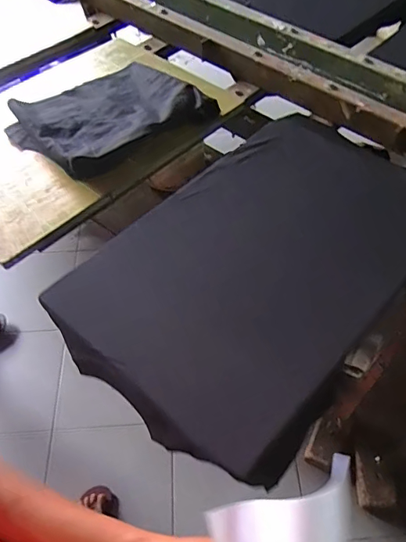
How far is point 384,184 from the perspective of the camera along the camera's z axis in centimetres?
84.6

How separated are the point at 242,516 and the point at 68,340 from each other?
36.7 centimetres

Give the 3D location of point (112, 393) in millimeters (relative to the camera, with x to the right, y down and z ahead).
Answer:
(-305, 414, 1447)

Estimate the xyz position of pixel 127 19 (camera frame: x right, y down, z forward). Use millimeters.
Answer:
(-185, -616, 1162)

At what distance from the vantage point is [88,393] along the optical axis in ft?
4.917

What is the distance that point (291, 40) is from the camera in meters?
1.033

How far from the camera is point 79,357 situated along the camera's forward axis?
2.005 ft

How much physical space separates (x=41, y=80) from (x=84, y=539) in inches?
37.22

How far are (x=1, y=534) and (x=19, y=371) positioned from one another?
136.0 cm

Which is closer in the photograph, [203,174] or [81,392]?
[203,174]

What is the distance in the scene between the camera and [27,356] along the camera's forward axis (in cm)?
160.4

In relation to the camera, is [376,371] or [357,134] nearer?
[357,134]

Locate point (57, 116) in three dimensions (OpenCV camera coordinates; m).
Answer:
(-0.268, -0.282, 0.855)

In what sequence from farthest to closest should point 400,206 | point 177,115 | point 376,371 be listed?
point 376,371, point 177,115, point 400,206

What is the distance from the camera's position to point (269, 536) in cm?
32.3

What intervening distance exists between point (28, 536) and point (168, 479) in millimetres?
1048

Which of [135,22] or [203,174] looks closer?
[203,174]

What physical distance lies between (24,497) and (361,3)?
1658 millimetres

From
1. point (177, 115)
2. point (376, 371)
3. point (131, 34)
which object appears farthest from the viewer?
point (131, 34)

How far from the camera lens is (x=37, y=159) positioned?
0.850 metres

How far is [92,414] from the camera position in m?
1.442

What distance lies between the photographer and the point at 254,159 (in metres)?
0.823

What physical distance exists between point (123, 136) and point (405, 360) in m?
1.281
